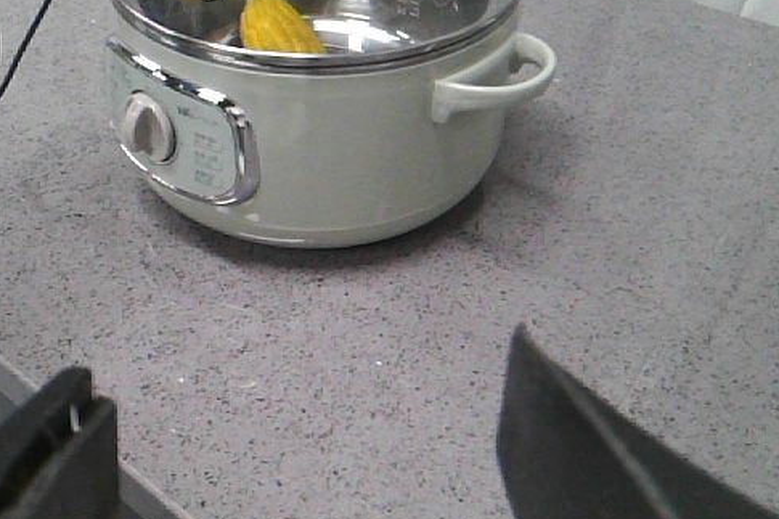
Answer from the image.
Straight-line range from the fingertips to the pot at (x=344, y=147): 29 cm.
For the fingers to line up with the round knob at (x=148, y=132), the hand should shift 8 cm left.
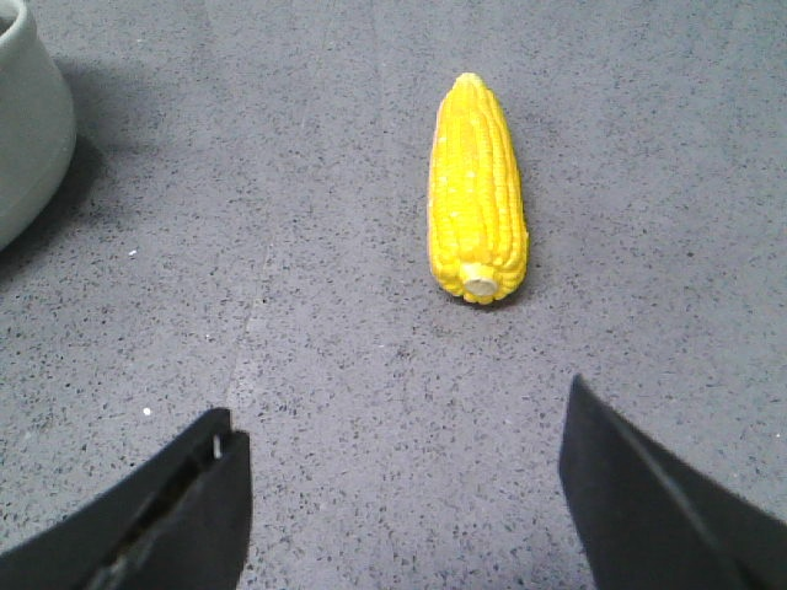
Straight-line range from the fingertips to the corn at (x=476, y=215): 20 cm.
